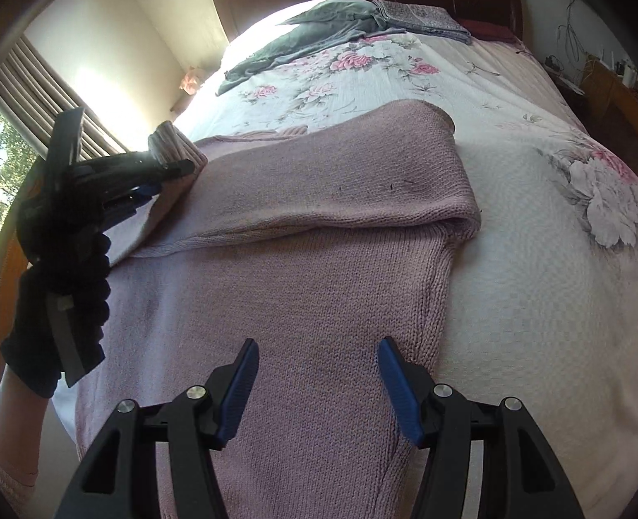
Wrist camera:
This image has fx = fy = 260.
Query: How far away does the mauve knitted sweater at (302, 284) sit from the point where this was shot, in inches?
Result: 6.2
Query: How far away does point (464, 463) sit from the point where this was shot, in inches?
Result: 1.6
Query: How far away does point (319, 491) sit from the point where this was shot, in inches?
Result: 3.7
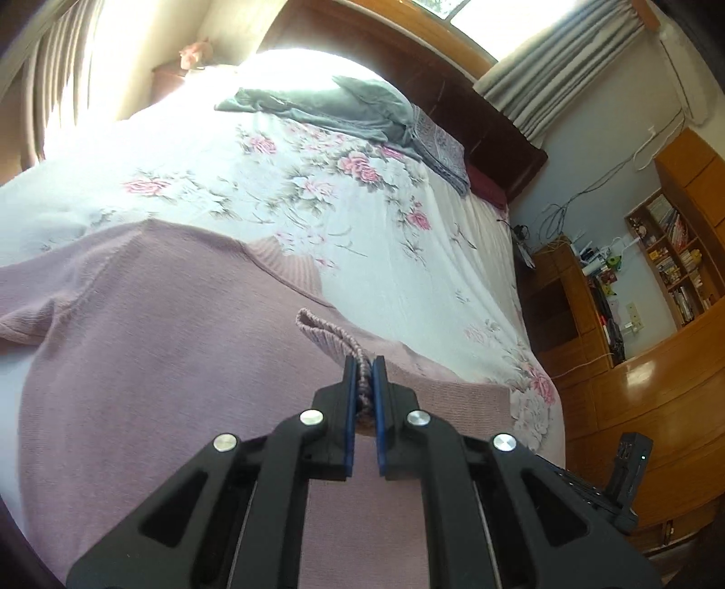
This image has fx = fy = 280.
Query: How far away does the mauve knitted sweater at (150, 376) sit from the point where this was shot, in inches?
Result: 7.0
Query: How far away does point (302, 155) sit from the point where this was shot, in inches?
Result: 29.0
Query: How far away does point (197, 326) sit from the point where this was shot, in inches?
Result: 8.7
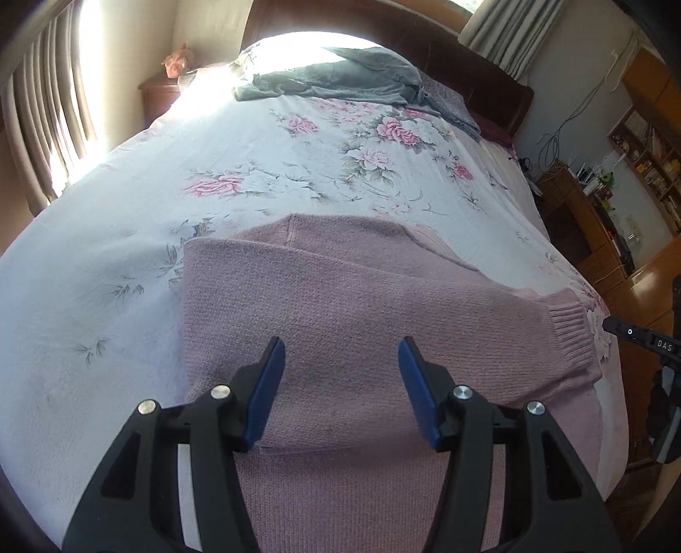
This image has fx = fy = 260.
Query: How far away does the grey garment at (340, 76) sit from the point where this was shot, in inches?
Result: 29.5
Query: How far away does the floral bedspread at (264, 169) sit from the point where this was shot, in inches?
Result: 17.0
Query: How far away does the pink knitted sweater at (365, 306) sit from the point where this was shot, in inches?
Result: 7.6
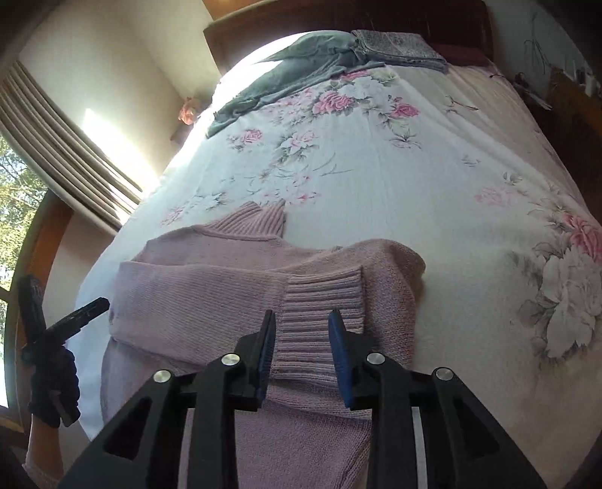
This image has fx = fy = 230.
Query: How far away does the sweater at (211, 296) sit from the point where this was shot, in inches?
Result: 9.2
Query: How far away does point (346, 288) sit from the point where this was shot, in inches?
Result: 6.8
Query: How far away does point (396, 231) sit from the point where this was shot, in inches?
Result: 13.0
